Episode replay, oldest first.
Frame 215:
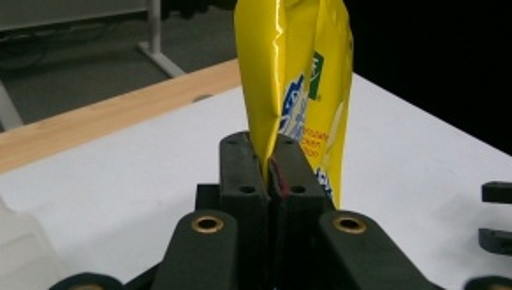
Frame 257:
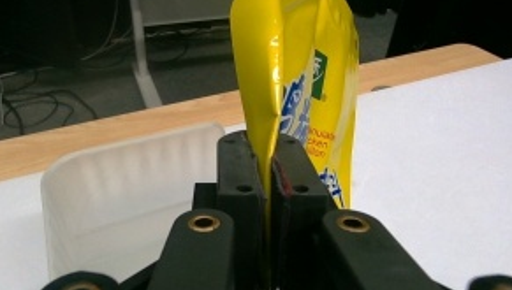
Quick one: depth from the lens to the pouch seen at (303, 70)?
Along the camera's viewing axis, the pouch seen at (303, 70) is 12.7 centimeters out.
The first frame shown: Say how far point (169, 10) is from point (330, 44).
The distance separating point (169, 10) and point (330, 44) is roughly 226.8 centimeters.
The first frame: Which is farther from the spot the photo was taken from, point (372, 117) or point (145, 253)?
For point (372, 117) versus point (145, 253), the deeper object is point (372, 117).
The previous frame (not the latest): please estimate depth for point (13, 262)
Measured from the camera, point (13, 262) is 26.3 centimeters away.
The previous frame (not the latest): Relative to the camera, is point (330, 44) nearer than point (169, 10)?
Yes.
